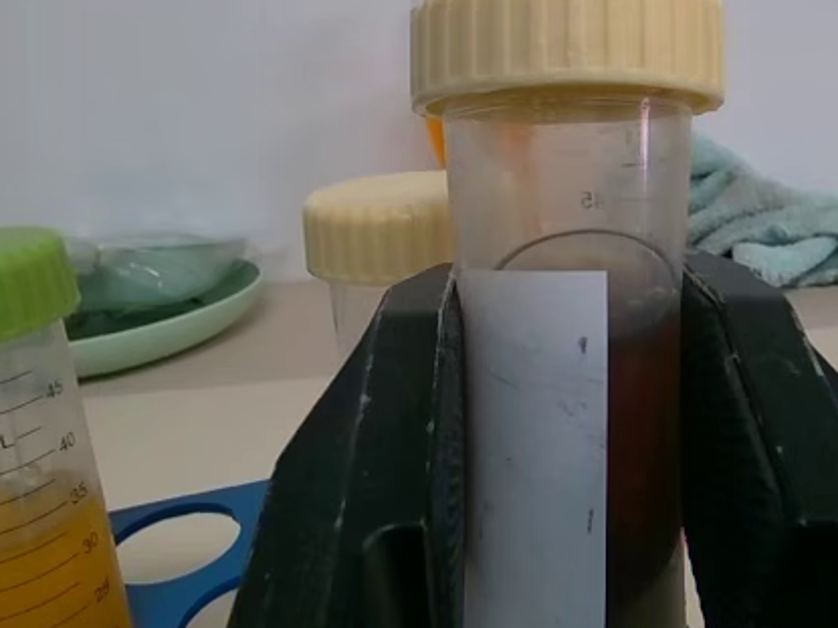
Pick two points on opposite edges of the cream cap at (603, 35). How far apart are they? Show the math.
True span ~ 3.0 cm
Opposite edges: (412, 37), (721, 35)
Apparent span = sqrt((721 - 412)**2 + (37 - 35)**2) = 309 px
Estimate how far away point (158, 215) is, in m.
0.562
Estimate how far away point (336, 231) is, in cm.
12.8
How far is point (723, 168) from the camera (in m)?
0.526
